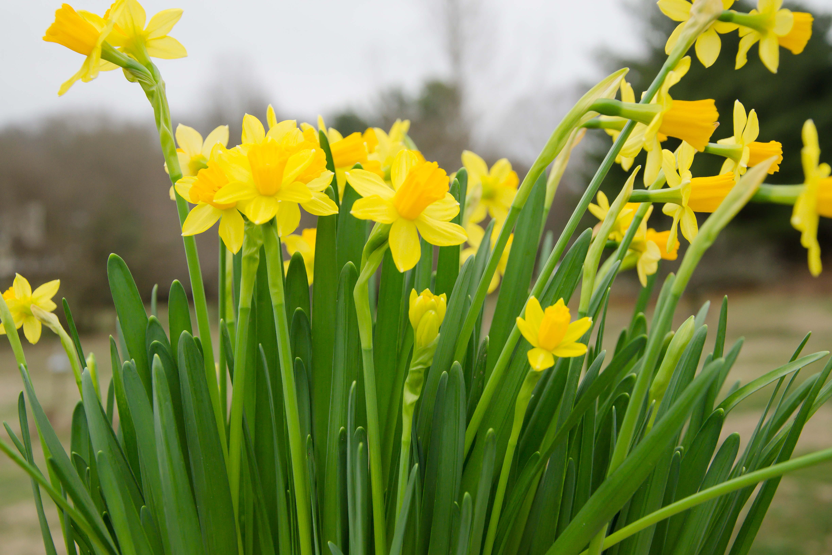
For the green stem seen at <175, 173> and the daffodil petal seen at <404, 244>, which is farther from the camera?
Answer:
the green stem
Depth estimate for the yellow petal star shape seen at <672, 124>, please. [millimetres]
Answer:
281 mm
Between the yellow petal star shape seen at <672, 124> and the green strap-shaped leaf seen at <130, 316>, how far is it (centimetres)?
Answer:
27.1 cm
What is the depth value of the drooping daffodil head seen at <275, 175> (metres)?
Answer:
0.275 m
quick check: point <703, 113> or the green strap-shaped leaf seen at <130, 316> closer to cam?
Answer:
point <703, 113>
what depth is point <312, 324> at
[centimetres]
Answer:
35.2 cm
